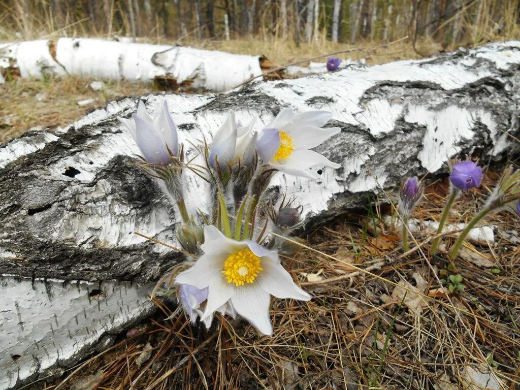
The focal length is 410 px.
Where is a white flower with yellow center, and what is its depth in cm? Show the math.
Position in the image: (239, 278)
Opposite edges: (198, 259), (308, 299)
Apparent span = √((308 − 198)² + (299 − 259)²) = 117 px
Real span ≈ 5.9 cm
Depth = focal length × real span / apparent span = 410 × 5.9 / 117 = 20.7 cm
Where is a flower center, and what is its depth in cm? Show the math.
Position in the image: (241, 267)
Opposite edges: (225, 277), (258, 257)
Apparent span = √((258 − 225)² + (277 − 257)²) = 39 px
Real span ≈ 2.0 cm
Depth = focal length × real span / apparent span = 410 × 2.0 / 39 = 21.0 cm
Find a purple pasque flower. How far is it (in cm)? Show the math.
Position in the image: (154, 133)
Opposite edges: (138, 102), (170, 161)
Apparent span = √((170 − 138)² + (161 − 102)²) = 67 px
Real span ≈ 3.6 cm
Depth = focal length × real span / apparent span = 410 × 3.6 / 67 = 22.0 cm
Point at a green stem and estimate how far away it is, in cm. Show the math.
Position in the image: (443, 220)
Opposite edges: (431, 254), (454, 189)
Apparent span = √((454 − 431)² + (254 − 189)²) = 69 px
Real span ≈ 5.1 cm
Depth = focal length × real span / apparent span = 410 × 5.1 / 69 = 30.3 cm
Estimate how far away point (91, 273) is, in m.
0.233
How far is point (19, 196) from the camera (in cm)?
22.0
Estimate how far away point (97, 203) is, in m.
0.236
